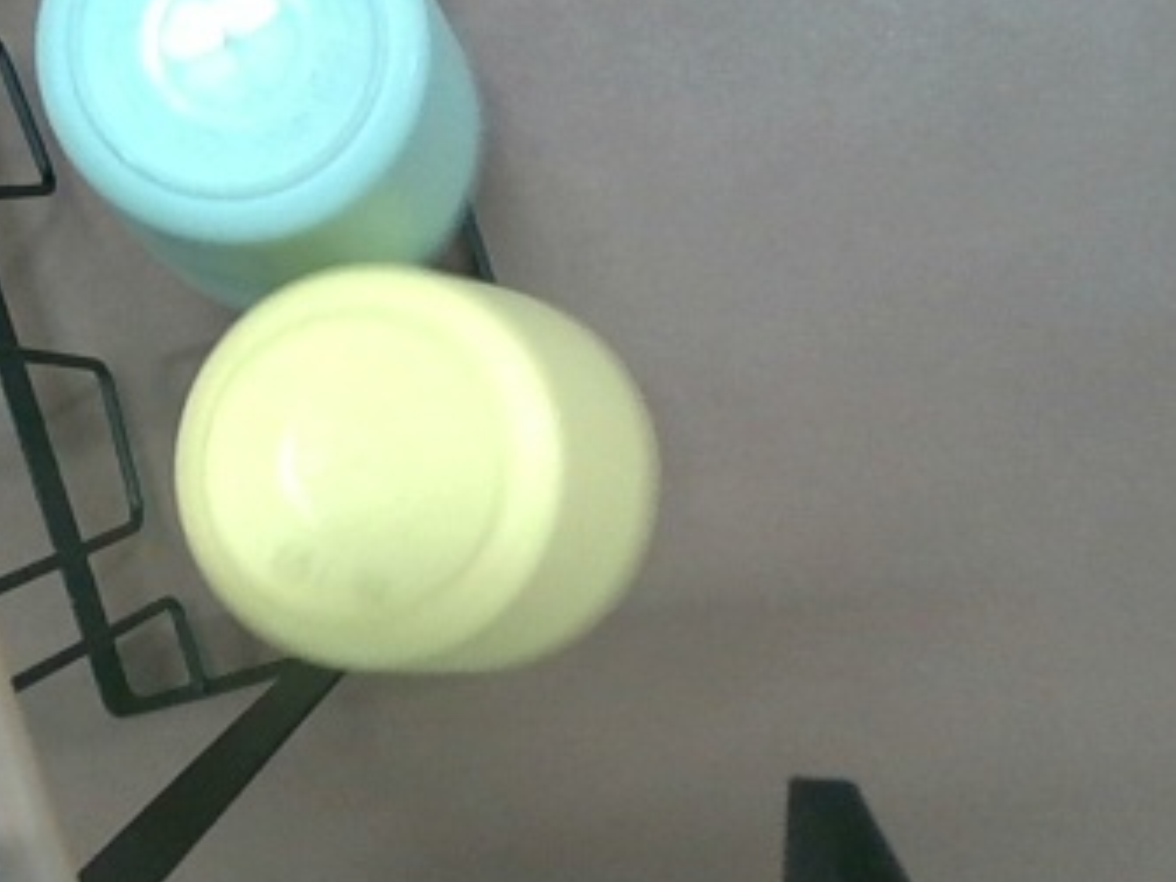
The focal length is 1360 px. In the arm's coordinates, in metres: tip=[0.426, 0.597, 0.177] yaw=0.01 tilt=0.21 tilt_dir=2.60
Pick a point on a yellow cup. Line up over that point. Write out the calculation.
Yellow cup: pixel (414, 449)
Going straight down, the gripper lands at: (564, 543)
Error right in the picture ≈ -0.001 m
Error up in the picture ≈ 0.042 m
Picture right, in the arm's axes = (cos(yaw), sin(yaw)) = (cos(0.01), sin(0.01)) = (1.000, 0.010)
Picture up, in the arm's axes = (-sin(yaw), cos(yaw)) = (-0.010, 1.000)
Move = error right × picture right + error up × picture up = -0.001 × (1.000, 0.010) + 0.042 × (-0.010, 1.000) = (-0.001, 0.042) m
Goal = tip + move = (0.426, 0.597) + (-0.001, 0.042) = (0.425, 0.639) m
Length of the move = √((-0.001)² + 0.042²) = 0.042 m
Lined up already (within 0.02 m)? 0.042 ≥ 0.02, so no
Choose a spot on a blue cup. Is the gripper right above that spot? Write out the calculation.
Blue cup: pixel (250, 61)
Going straight down, the gripper lands at: (564, 543)
Error right in the picture ≈ -0.025 m
Error up in the picture ≈ 0.095 m
Picture right, in the arm's axes = (cos(yaw), sin(yaw)) = (cos(0.01), sin(0.01)) = (1.000, 0.010)
Picture up, in the arm's axes = (-sin(yaw), cos(yaw)) = (-0.010, 1.000)
Move = error right × picture right + error up × picture up = -0.025 × (1.000, 0.010) + 0.095 × (-0.010, 1.000) = (-0.026, 0.095) m
Goal = tip + move = (0.426, 0.597) + (-0.026, 0.095) = (0.400, 0.692) m
Length of the move = √((-0.026)² + 0.095²) = 0.098 m
Lined up (within 0.02 m)? 0.098 ≥ 0.02, so no
